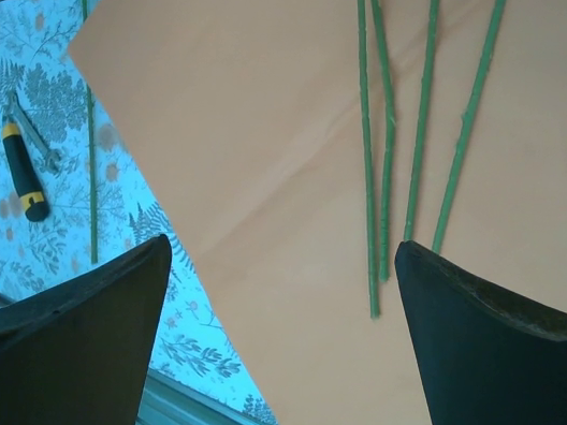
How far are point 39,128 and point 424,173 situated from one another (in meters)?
0.49

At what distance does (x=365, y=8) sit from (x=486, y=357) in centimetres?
25.4

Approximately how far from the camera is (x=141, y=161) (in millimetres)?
428

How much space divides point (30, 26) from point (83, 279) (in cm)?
55.0

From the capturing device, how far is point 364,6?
0.907 feet

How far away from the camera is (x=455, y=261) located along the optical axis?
0.886ft

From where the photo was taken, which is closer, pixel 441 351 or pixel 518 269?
pixel 441 351

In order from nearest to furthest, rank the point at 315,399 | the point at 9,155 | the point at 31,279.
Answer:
the point at 315,399 → the point at 9,155 → the point at 31,279

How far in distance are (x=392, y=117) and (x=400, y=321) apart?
5.54 inches

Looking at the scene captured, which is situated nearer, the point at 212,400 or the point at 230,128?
the point at 230,128

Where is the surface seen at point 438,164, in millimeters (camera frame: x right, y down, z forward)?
(99, -31, 267)

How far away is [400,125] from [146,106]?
257 millimetres

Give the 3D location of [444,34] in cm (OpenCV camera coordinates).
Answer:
(9.9, -10.9, 25.3)

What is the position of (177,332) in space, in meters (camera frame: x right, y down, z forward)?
(-0.107, 0.121, 0.433)

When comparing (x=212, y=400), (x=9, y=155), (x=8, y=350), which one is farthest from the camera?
(x=9, y=155)

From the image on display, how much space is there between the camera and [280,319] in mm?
356

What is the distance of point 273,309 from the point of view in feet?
1.18

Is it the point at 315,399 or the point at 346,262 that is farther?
the point at 315,399

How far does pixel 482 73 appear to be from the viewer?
243 mm

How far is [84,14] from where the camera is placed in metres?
0.45

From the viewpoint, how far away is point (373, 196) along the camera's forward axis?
29.1 centimetres

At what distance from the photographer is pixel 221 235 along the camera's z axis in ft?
1.25

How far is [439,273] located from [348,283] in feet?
0.69
